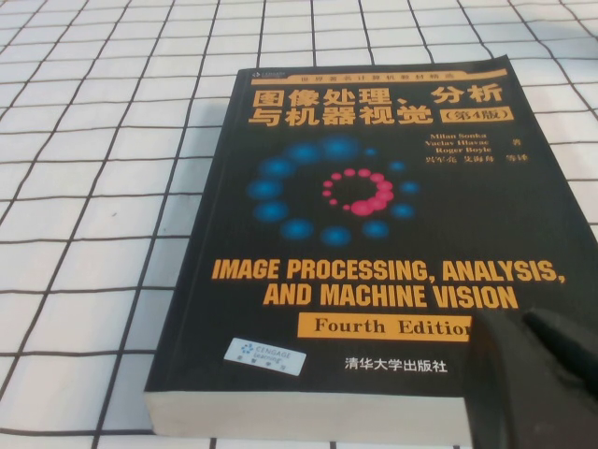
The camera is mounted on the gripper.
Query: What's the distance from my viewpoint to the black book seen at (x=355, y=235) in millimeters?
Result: around 280mm
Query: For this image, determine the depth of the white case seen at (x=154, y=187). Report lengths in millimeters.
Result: not in view
